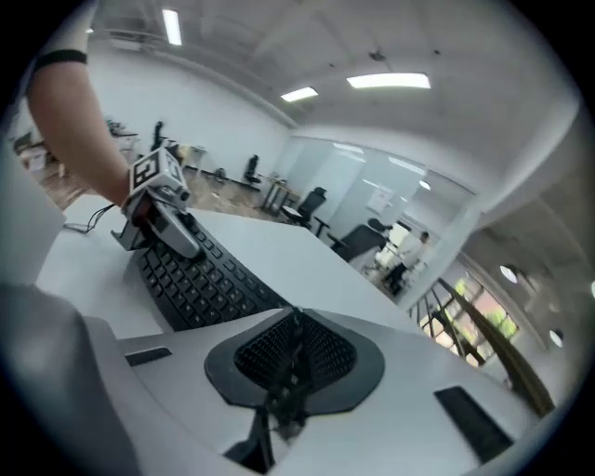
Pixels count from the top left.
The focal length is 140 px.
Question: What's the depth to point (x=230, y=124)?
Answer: 3.18 m

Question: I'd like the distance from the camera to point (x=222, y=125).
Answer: 3.10 m

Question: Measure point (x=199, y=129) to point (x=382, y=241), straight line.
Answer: 5.00 m

